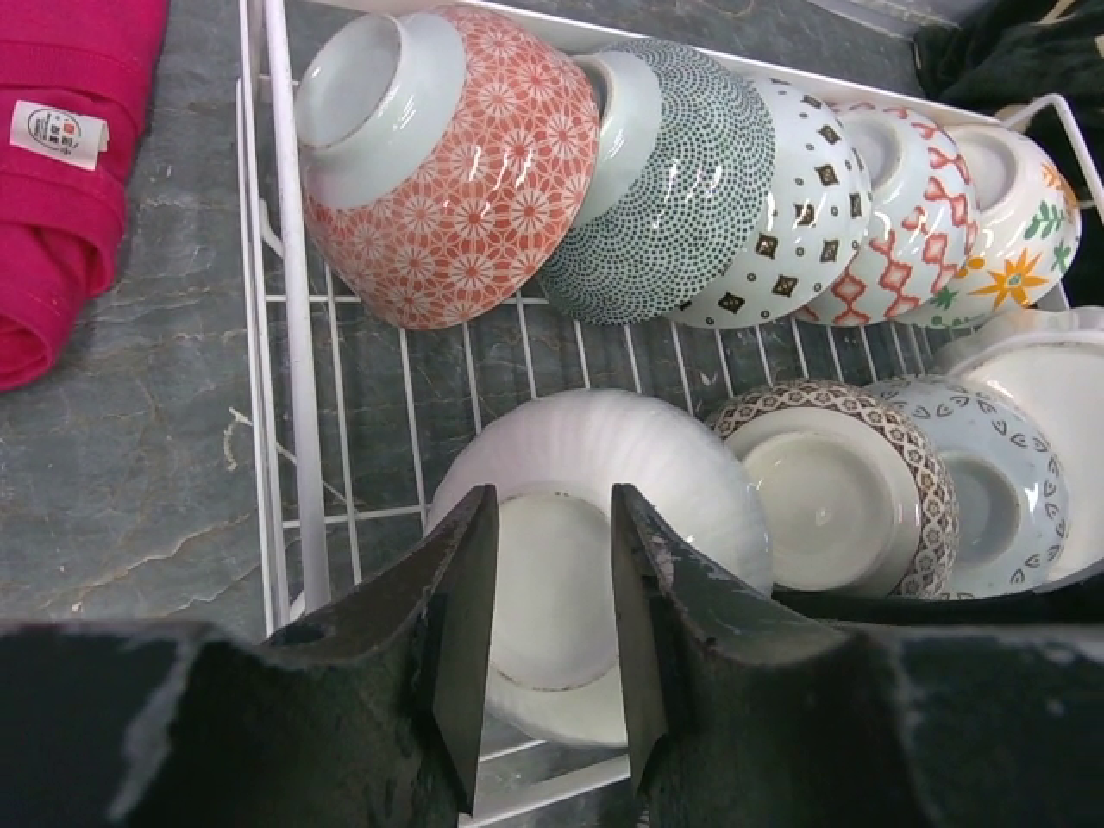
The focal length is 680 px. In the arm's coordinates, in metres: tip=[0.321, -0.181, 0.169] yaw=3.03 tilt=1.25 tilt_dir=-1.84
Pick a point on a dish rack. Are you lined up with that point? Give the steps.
Dish rack: at (338, 518)
Going straight down, the gripper lands at: (400, 570)
Error right in the picture ≈ -0.026 m
Error up in the picture ≈ 0.019 m
Picture right, in the arm's axes = (cos(yaw), sin(yaw)) = (cos(3.03), sin(3.03)) = (-0.994, 0.111)
Picture up, in the arm's axes = (-sin(yaw), cos(yaw)) = (-0.111, -0.994)
Move = error right × picture right + error up × picture up = -0.026 × (-0.994, 0.111) + 0.019 × (-0.111, -0.994) = (0.024, -0.022) m
Goal = tip + move = (0.321, -0.181) + (0.024, -0.022) = (0.345, -0.203) m
Length of the move = √(0.024² + (-0.022)²) = 0.033 m
Lined up (within 0.02 m)? 0.033 ≥ 0.02, so no
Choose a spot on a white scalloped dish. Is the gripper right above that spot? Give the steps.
White scalloped dish: at (1041, 357)
Going straight down, the gripper lands at: (400, 570)
Error right in the picture ≈ 0.254 m
Error up in the picture ≈ 0.091 m
Picture right, in the arm's axes = (cos(yaw), sin(yaw)) = (cos(3.03), sin(3.03)) = (-0.994, 0.111)
Picture up, in the arm's axes = (-sin(yaw), cos(yaw)) = (-0.111, -0.994)
Move = error right × picture right + error up × picture up = 0.254 × (-0.994, 0.111) + 0.091 × (-0.111, -0.994) = (-0.263, -0.062) m
Goal = tip + move = (0.321, -0.181) + (-0.263, -0.062) = (0.058, -0.243) m
Length of the move = √((-0.263)² + (-0.062)²) = 0.270 m
Lined up (within 0.02 m)? 0.270 ≥ 0.02, so no
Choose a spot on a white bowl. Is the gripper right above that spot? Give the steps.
White bowl: at (558, 452)
Going straight down, the gripper lands at: (400, 570)
Error right in the picture ≈ 0.020 m
Error up in the picture ≈ 0.023 m
Picture right, in the arm's axes = (cos(yaw), sin(yaw)) = (cos(3.03), sin(3.03)) = (-0.994, 0.111)
Picture up, in the arm's axes = (-sin(yaw), cos(yaw)) = (-0.111, -0.994)
Move = error right × picture right + error up × picture up = 0.020 × (-0.994, 0.111) + 0.023 × (-0.111, -0.994) = (-0.022, -0.021) m
Goal = tip + move = (0.321, -0.181) + (-0.022, -0.021) = (0.299, -0.202) m
Length of the move = √((-0.022)² + (-0.021)²) = 0.030 m
Lined up (within 0.02 m)? 0.030 ≥ 0.02, so no
